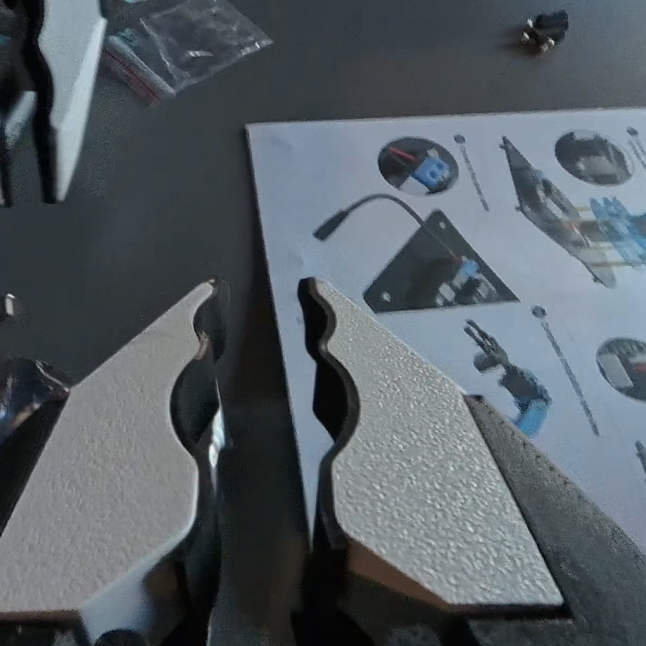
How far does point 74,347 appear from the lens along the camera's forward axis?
188 millimetres

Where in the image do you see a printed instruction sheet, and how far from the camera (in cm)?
(623, 316), 21.8 cm

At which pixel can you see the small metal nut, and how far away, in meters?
[1, 307], 0.191 meters

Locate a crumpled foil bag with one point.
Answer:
[1, 426]

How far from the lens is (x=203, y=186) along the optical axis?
23.2 centimetres

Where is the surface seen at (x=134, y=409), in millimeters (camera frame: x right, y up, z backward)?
(-31, -14, -89)

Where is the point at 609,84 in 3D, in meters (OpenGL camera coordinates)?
(0.140, 0.118, -0.297)

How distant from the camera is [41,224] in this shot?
21.1 cm

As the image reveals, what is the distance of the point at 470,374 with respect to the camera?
0.640 feet

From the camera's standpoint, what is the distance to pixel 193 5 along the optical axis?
0.940ft

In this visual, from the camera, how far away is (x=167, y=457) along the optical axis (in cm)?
8.1

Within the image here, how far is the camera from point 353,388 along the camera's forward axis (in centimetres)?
9.7

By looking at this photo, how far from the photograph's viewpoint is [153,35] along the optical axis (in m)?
0.272
